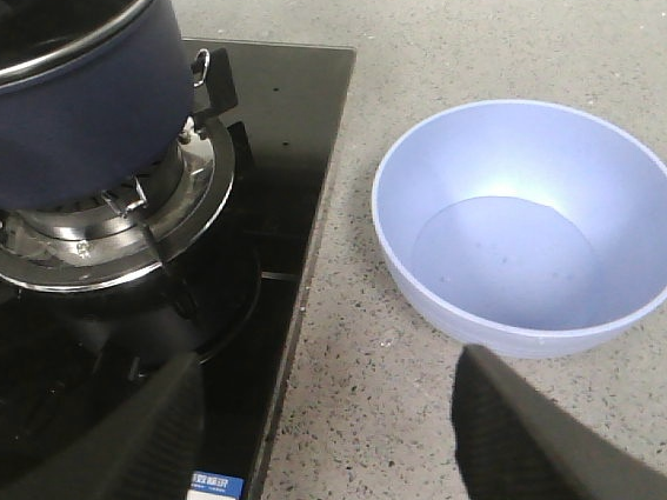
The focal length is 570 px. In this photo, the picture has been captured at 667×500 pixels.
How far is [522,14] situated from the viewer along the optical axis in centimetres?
49.9

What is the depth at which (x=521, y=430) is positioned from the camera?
83 millimetres

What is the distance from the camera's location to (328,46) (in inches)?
19.07

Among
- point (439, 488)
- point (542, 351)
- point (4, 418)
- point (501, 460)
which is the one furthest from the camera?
point (4, 418)

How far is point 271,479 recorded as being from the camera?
0.284m

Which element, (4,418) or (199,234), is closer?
(4,418)

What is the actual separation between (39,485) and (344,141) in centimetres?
36.9

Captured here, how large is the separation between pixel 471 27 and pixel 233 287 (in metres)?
0.316

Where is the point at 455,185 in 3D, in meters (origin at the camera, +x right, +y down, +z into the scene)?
(0.076, -0.040, 0.357)

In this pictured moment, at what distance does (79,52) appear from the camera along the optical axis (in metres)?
0.248

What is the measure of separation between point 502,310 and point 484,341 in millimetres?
67

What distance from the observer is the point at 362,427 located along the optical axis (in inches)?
11.64

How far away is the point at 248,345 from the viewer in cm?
32.2

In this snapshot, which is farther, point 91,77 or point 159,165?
point 159,165

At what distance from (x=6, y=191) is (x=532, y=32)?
41.3 cm

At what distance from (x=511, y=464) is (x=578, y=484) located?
1.9 cm

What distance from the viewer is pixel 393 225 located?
0.320 m

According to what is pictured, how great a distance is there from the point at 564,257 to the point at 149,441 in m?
0.302

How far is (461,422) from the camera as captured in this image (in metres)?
0.111

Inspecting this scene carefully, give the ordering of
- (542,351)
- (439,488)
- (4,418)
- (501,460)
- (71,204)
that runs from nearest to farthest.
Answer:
(501,460) < (542,351) < (439,488) < (4,418) < (71,204)

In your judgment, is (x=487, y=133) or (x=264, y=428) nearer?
(x=264, y=428)

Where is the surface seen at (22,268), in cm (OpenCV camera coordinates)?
(-18.8, 1.1, 35.2)

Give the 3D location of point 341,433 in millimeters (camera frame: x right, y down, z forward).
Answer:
(4, 93, 295)
